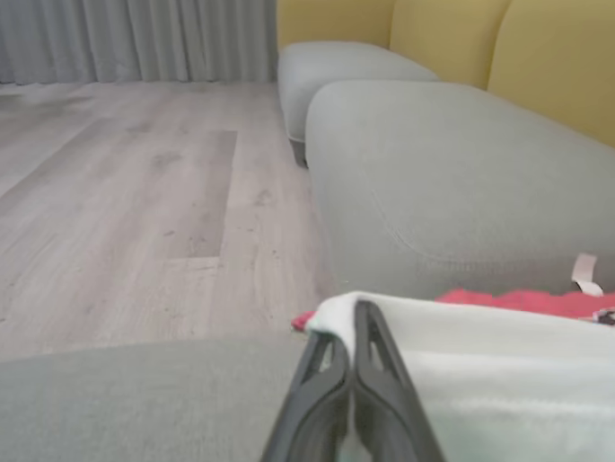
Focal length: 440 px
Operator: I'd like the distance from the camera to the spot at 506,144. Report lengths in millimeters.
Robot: 754 millimeters
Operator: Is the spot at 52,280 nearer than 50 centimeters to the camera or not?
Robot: no
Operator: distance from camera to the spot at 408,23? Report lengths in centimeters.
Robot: 218 centimeters
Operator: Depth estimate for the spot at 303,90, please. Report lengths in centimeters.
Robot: 163 centimeters
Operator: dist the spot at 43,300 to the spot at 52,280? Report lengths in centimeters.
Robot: 8 centimeters
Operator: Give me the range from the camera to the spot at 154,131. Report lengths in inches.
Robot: 85 inches
